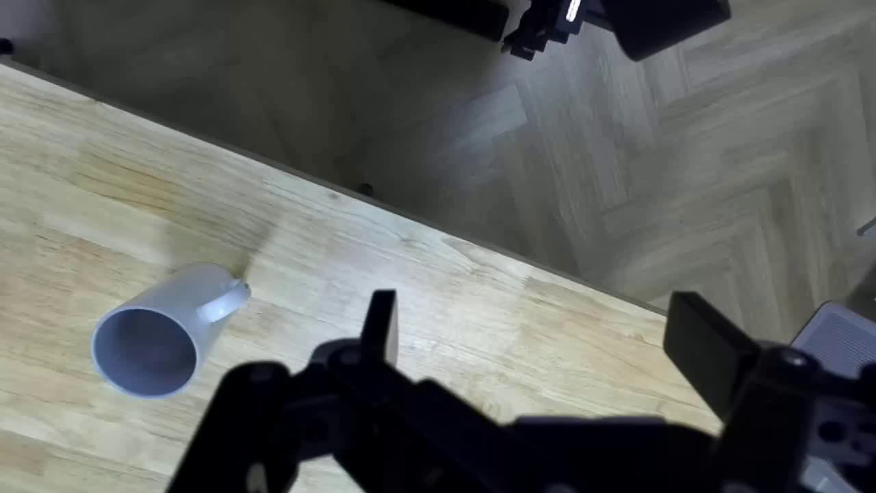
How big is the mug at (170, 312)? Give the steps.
Real size ≈ 13.6 cm
Opposite edges: (118, 388), (205, 263)
Apparent size = √((205 - 118)² + (388 - 263)²) = 152 px
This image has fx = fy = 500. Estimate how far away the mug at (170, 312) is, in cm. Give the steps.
Distance = focal length · real size / apparent size = 500 · 13.6 / 152 = 44.7 cm
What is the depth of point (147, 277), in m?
0.518
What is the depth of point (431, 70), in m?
1.134
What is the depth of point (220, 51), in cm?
110.6
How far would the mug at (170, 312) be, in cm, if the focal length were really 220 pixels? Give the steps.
Distance = focal length · real size / apparent size = 220 · 13.6 / 152 = 19.7 cm
